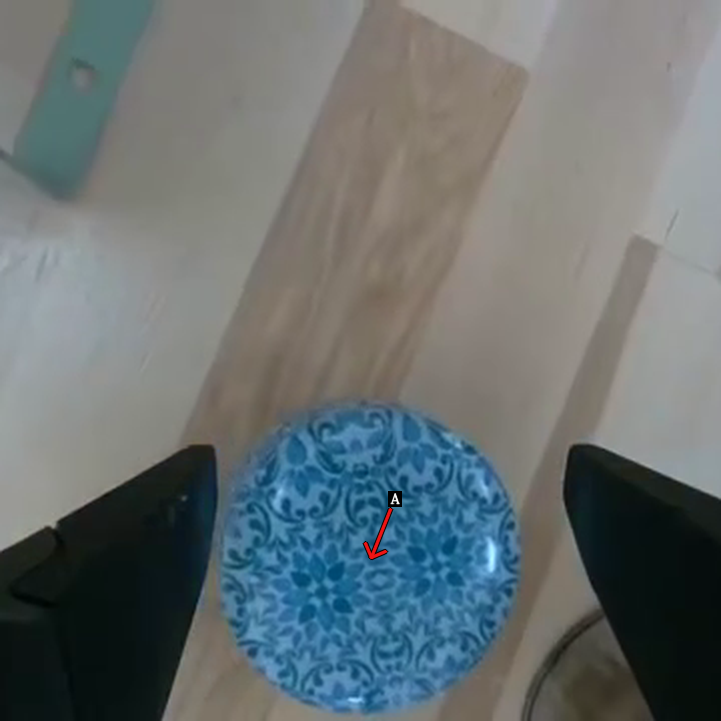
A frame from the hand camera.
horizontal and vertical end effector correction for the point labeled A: 0.3 cm to the left and 2.7 cm down.
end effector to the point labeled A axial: 1.5 cm.
